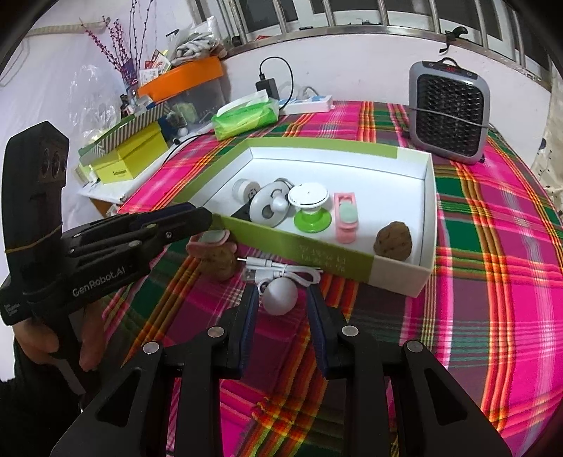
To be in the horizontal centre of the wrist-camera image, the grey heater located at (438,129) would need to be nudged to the left.
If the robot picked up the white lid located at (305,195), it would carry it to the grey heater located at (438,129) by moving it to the right in the frame.
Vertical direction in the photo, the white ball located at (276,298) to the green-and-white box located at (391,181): up.
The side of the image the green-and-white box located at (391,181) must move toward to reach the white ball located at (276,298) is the left.
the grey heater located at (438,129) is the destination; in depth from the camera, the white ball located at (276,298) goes farther
